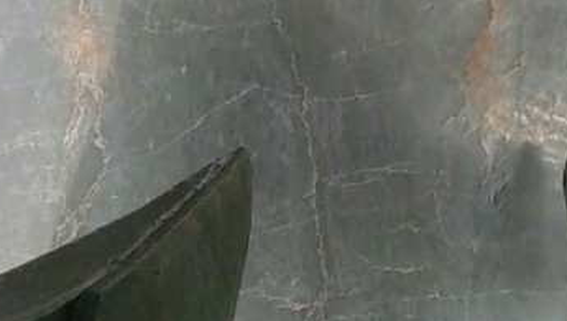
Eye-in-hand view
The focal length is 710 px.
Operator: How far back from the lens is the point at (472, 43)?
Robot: 6.7 inches
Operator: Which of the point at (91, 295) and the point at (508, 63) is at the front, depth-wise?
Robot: the point at (91, 295)
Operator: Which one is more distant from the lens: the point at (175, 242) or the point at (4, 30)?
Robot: the point at (4, 30)
